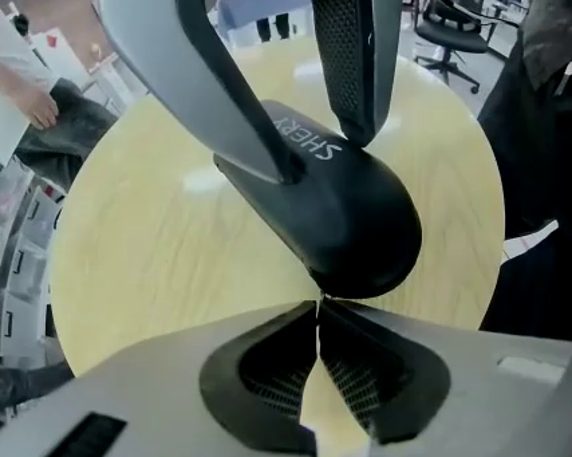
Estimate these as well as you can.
depth reading for the spot at pixel 457,287: 10.1 centimetres
depth reading for the spot at pixel 452,284: 10.3 centimetres
depth reading for the spot at pixel 168,241: 17.0 centimetres
depth reading for the spot at pixel 339,154: 9.1 centimetres
